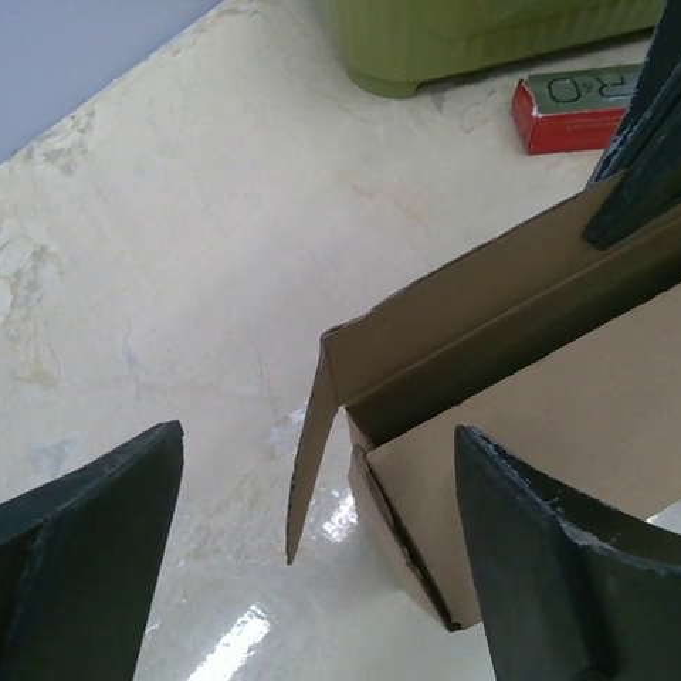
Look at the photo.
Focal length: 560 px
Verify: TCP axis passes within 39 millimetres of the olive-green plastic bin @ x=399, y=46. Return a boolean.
false
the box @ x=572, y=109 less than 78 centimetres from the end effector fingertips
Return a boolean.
true
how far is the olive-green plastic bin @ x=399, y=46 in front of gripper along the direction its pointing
37.8 centimetres
